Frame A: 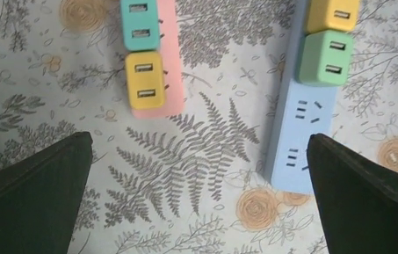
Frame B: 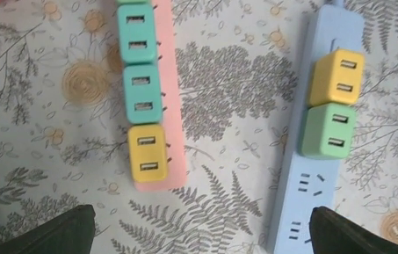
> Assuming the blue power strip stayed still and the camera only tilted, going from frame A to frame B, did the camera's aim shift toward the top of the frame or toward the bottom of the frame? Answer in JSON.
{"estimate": "toward the top of the frame"}
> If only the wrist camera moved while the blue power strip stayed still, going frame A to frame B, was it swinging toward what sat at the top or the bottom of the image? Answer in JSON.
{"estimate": "the top"}
